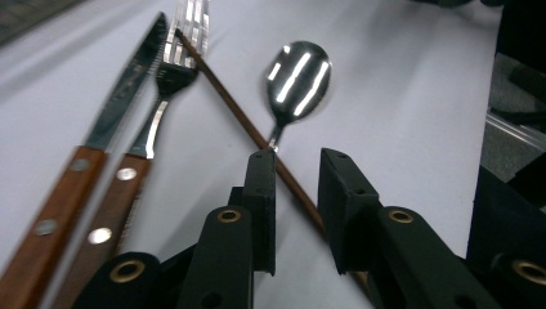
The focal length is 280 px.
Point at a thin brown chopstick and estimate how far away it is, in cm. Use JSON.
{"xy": [232, 104], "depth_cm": 15.5}
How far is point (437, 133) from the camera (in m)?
0.171
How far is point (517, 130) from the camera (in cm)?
98.9
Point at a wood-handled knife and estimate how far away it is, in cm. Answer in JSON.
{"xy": [97, 148], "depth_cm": 12.7}
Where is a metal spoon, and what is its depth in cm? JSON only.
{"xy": [296, 74], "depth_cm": 15.6}
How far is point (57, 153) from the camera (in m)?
0.129
